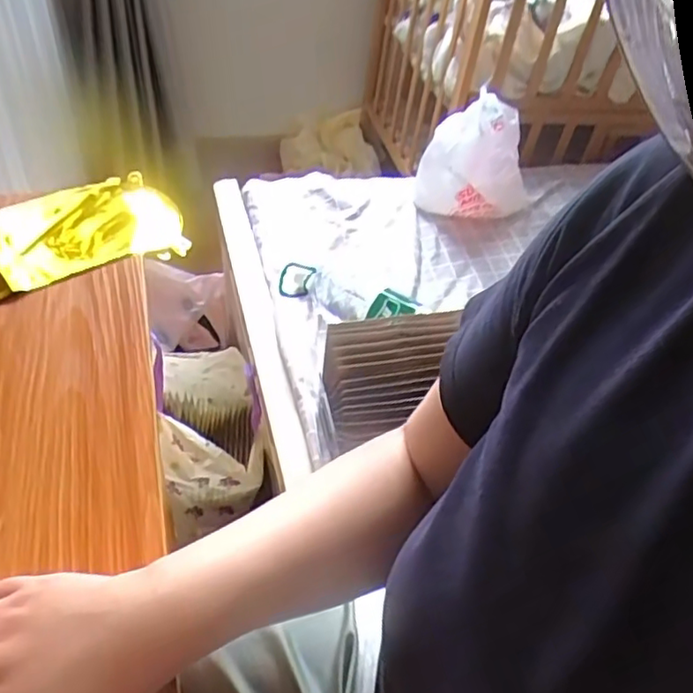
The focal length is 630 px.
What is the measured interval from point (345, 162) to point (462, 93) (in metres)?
0.592

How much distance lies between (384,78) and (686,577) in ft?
5.381

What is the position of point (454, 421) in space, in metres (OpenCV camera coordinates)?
(0.069, 0.048, 0.401)

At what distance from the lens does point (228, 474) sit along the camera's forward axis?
3.558 ft

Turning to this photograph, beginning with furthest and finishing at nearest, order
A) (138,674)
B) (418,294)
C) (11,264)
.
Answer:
(418,294) → (11,264) → (138,674)

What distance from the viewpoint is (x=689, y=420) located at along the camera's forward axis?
8.59 inches

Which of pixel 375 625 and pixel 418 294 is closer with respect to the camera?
pixel 375 625

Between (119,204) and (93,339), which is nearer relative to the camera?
(93,339)

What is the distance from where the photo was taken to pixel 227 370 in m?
1.209

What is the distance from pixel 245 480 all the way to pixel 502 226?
0.704m

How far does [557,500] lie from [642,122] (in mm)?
1514

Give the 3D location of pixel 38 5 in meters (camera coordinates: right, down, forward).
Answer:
(-0.538, -0.594, 1.093)

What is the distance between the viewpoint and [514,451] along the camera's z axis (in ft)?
0.916

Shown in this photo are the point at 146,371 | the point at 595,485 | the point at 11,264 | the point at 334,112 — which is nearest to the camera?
the point at 595,485

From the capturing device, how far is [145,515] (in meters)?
0.408

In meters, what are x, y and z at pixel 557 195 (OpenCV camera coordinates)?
(0.449, -0.321, 1.332)

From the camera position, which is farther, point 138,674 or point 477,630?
point 138,674

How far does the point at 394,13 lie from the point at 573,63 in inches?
19.12

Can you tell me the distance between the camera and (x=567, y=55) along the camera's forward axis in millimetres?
1340

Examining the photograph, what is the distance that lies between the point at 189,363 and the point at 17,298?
0.640 metres

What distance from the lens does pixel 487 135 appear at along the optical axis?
1168mm

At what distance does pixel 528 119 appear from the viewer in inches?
54.77

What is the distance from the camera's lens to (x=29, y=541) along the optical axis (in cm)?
39.2
